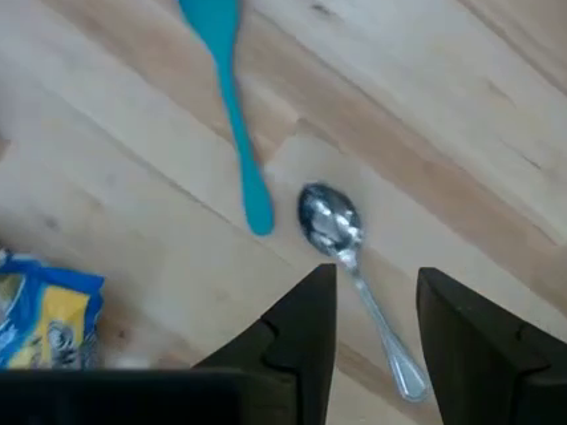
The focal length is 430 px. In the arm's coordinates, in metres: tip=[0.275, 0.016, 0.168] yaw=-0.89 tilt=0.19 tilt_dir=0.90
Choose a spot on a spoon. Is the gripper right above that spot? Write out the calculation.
Spoon: at (328, 215)
Where the gripper would land: (366, 190)
Error right in the image ~ -0.024 m
Error up in the image ~ -0.013 m
Image right, in the arm's axes = (cos(yaw), sin(yaw)) = (cos(-0.89), sin(-0.89)) = (0.629, -0.777)
Image up, in the arm's axes = (-sin(yaw), cos(yaw)) = (0.777, 0.629)
Move = error right * image right + error up * image up = -0.024 * (0.629, -0.777) + (-0.013) * (0.777, 0.629) = (-0.025, 0.010) m
New position = tip + move = (0.275, 0.016) + (-0.025, 0.010) = (0.250, 0.026) m
Distance to move = sqrt((-0.025)**2 + 0.010**2) = 0.027 m
Lined up (within 0.02 m)? 0.027 >= 0.02, so no
